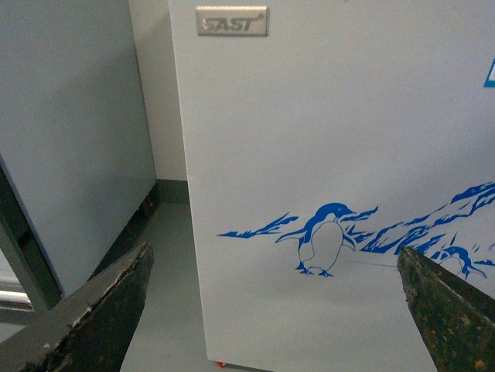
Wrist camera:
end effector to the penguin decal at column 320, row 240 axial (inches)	10
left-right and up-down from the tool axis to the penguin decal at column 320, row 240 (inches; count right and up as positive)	(4, -8)
